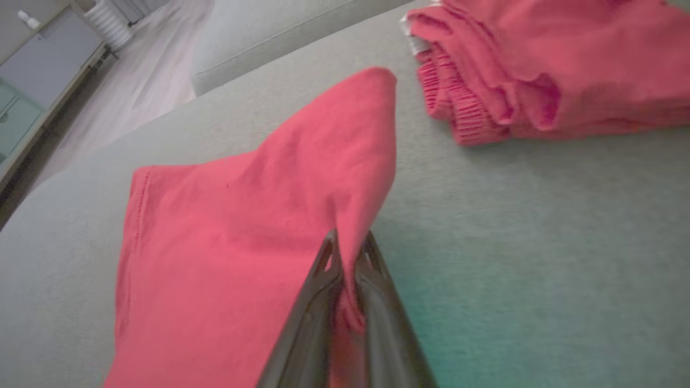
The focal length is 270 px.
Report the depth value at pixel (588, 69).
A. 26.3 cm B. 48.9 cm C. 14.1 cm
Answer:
C. 14.1 cm
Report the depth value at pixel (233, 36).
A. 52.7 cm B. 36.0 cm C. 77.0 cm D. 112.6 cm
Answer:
A. 52.7 cm
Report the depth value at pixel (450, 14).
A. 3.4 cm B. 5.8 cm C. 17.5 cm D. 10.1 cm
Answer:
C. 17.5 cm
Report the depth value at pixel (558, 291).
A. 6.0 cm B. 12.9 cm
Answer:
B. 12.9 cm
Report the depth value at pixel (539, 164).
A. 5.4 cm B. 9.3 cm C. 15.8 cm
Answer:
C. 15.8 cm
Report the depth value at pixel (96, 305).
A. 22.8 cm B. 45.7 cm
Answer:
A. 22.8 cm
